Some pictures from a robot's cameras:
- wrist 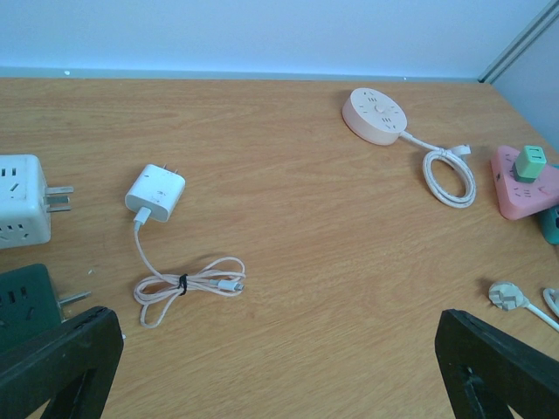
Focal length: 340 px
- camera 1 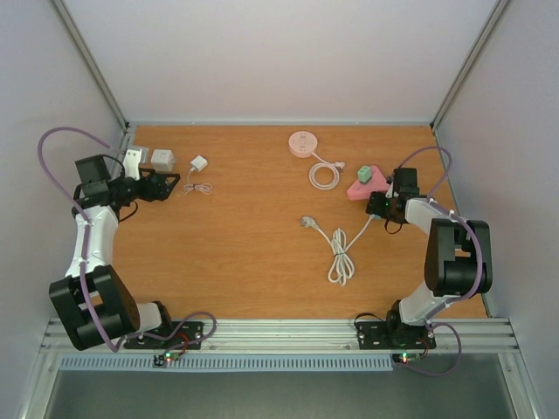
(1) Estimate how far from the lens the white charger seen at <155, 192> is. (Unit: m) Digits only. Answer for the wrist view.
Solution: 0.318
